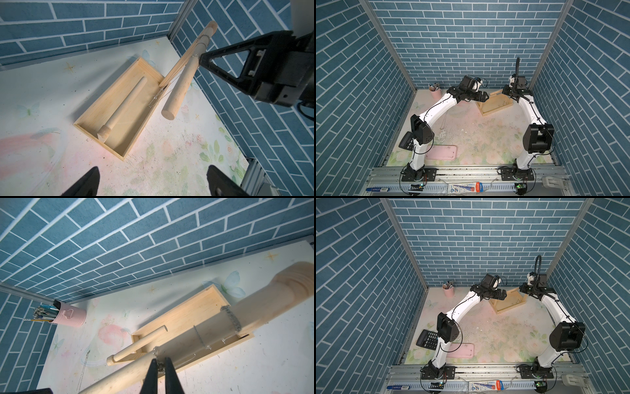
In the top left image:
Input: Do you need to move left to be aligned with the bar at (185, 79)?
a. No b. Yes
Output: a.
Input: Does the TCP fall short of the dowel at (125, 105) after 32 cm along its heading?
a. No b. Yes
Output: a.
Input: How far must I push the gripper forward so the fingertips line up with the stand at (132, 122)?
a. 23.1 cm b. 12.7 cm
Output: a.
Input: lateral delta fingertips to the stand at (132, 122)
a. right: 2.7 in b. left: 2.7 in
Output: b.
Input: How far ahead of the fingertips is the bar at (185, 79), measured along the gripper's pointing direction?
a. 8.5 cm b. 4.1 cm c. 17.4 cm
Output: a.
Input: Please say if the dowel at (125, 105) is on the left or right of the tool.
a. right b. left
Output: b.
